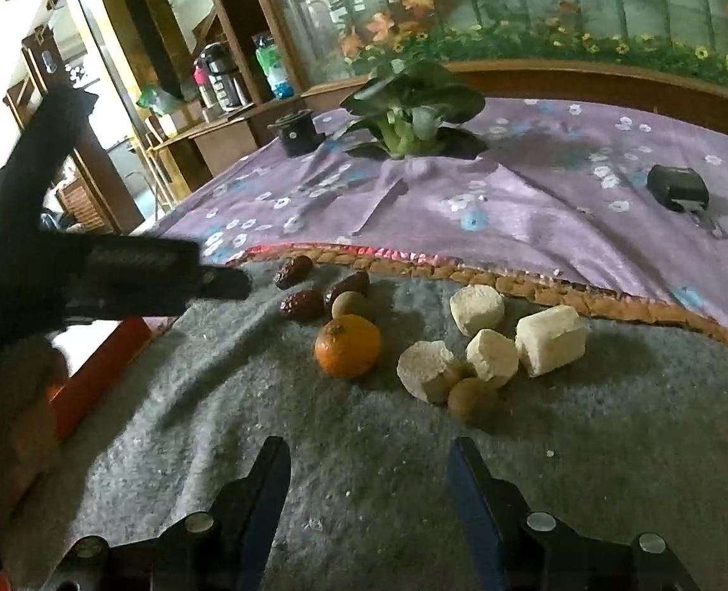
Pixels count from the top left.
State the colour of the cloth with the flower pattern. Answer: The flower-patterned cloth is purple with white and blue flowers.
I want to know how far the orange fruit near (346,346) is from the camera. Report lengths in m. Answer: About 0.186 m
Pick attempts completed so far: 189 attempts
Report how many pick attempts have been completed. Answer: 189 pick attempts have been completed.
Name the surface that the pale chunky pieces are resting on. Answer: They are resting on a grey, felt-like cloth.
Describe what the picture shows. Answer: An orange fruit, some wrinkled dark red fruits, round brown items and pale chunky pieces lie on a cloth-covered table, with a leafy green plant behind them and dark gripper parts in the foreground.
